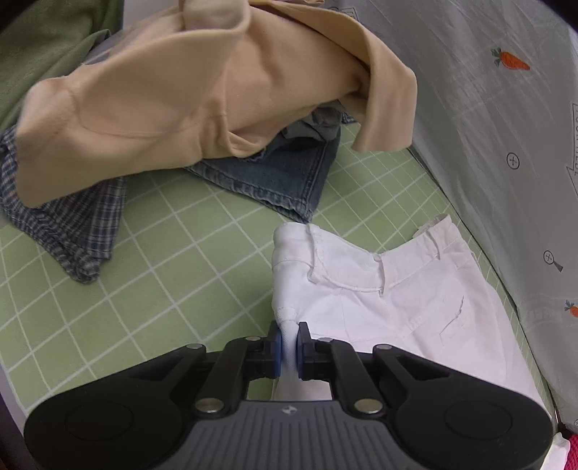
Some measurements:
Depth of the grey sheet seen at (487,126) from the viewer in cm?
33.1 cm

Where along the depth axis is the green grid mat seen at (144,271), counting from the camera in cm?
21.3 cm

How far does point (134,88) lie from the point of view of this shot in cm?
9.7 cm

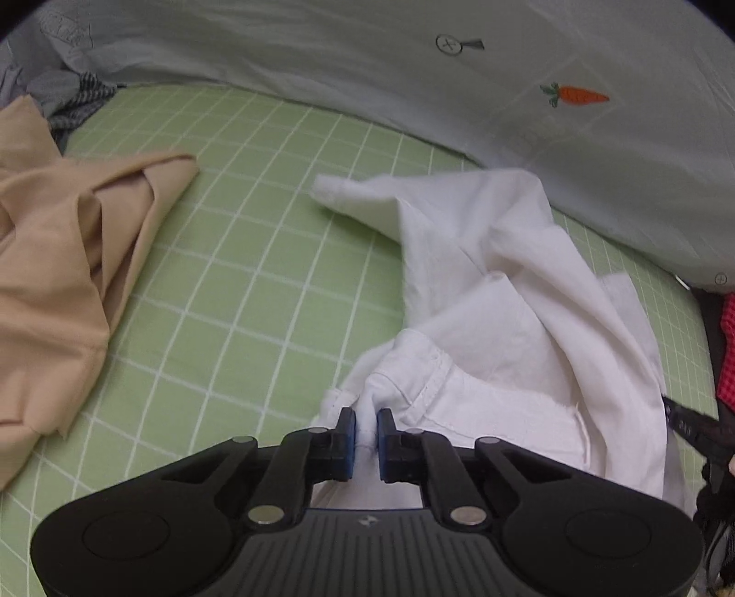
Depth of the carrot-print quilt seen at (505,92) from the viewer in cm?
25.7 cm

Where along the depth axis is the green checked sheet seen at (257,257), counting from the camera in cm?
25.4 cm

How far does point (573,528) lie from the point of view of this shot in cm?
4.6 cm

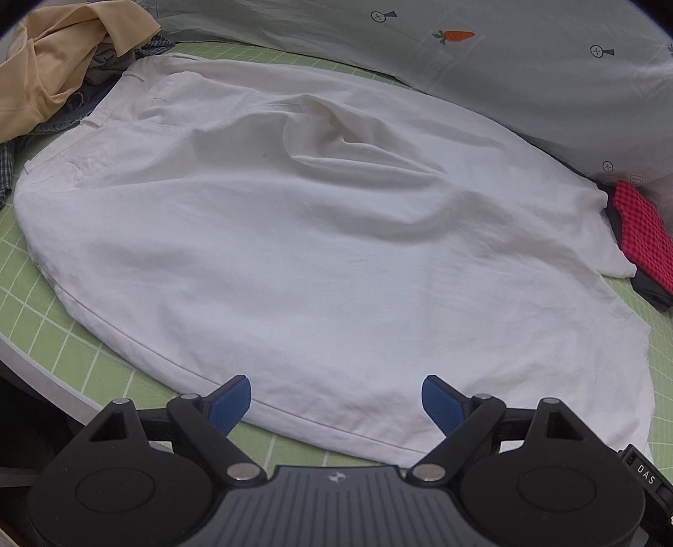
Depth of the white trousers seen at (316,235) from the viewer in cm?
25.4 cm

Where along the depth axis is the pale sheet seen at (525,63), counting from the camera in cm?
36.0 cm

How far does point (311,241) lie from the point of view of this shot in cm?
25.1 cm

